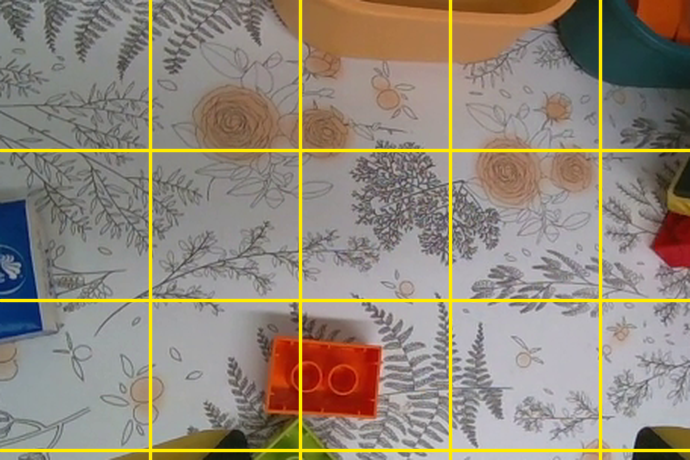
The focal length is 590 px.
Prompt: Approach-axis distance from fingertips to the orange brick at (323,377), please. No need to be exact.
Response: 5 inches

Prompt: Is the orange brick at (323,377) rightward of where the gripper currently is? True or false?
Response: false

